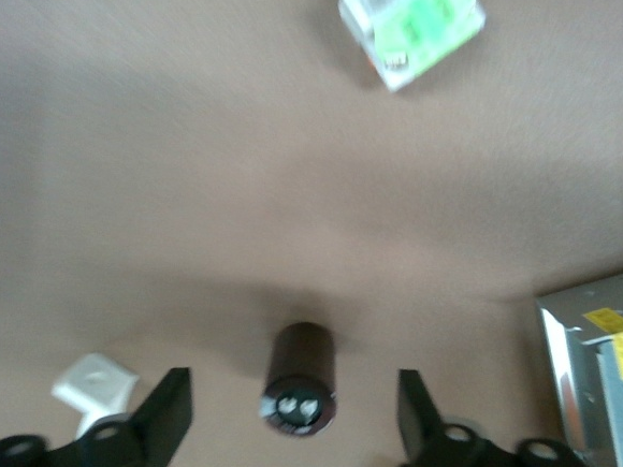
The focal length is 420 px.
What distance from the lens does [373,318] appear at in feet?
0.635

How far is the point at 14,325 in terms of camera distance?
204 mm

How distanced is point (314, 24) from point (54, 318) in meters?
0.179

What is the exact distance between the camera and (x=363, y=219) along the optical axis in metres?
0.181

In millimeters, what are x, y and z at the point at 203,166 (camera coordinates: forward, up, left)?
(178, 28, 46)

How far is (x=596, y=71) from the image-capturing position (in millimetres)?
159

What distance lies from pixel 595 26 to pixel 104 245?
22.0 cm

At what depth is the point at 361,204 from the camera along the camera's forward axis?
0.179 metres

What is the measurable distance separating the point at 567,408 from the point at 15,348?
0.271 meters

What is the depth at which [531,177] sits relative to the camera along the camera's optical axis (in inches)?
6.77

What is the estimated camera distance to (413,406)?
0.417 feet

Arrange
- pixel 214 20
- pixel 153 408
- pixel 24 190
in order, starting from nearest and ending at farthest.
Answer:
pixel 153 408, pixel 214 20, pixel 24 190

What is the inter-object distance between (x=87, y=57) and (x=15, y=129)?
4.5cm

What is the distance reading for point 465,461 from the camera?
3.78 inches

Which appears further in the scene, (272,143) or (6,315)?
(6,315)

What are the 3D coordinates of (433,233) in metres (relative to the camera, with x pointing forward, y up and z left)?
(0.181, 0.000, -0.053)

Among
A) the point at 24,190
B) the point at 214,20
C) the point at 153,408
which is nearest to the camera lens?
the point at 153,408

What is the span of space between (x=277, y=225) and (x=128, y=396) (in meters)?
0.113

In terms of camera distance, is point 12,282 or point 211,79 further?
point 12,282

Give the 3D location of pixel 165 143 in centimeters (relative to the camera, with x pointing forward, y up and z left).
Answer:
(17.6, 3.8, 6.1)

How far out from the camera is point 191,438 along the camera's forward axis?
0.218m

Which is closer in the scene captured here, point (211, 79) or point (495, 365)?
point (211, 79)

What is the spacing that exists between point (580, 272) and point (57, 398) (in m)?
0.264
